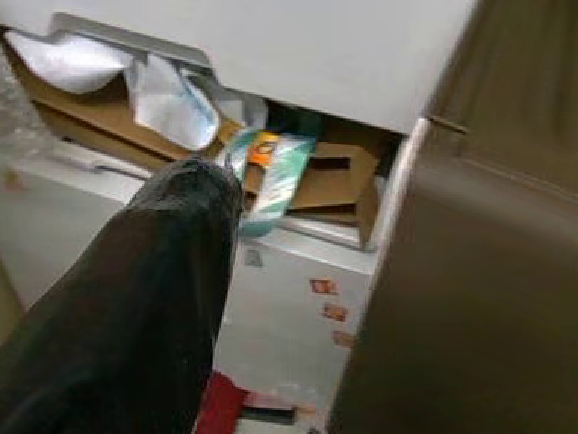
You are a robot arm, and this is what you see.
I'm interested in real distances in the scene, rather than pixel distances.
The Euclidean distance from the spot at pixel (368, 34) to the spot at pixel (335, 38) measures 21 millimeters.
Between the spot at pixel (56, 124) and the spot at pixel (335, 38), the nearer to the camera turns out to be the spot at pixel (335, 38).
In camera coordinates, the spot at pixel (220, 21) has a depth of 383 millimeters.
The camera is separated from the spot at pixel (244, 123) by 467 millimeters.
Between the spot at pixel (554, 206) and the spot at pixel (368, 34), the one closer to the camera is the spot at pixel (554, 206).
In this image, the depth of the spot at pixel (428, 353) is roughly 217 millimeters.
